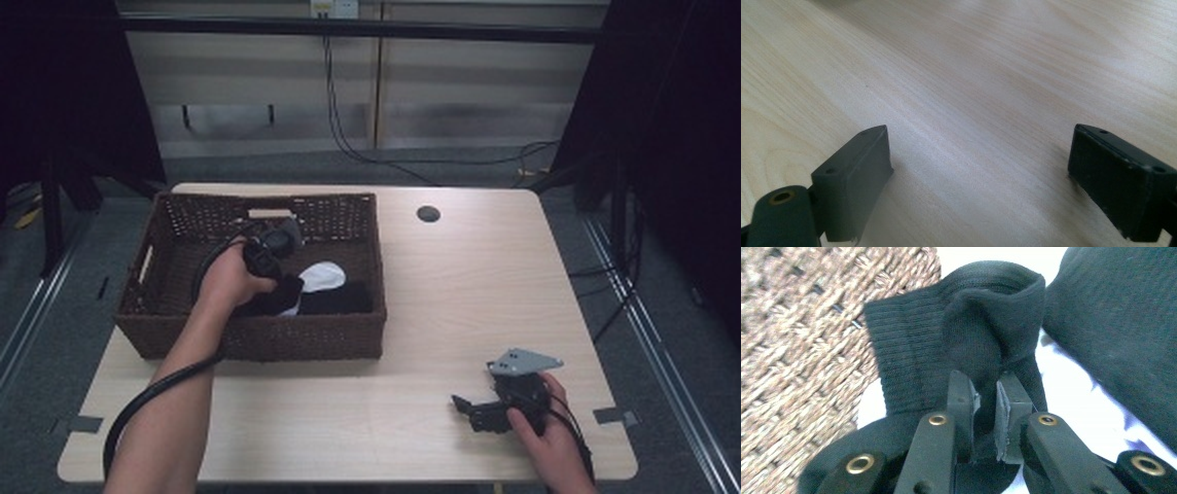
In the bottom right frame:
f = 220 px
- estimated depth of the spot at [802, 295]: 11.2 cm
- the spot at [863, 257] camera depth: 11.1 cm
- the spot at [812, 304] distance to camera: 11.4 cm
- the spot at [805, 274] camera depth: 11.0 cm
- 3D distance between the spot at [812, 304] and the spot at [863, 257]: 3.5 cm
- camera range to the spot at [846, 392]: 12.5 cm
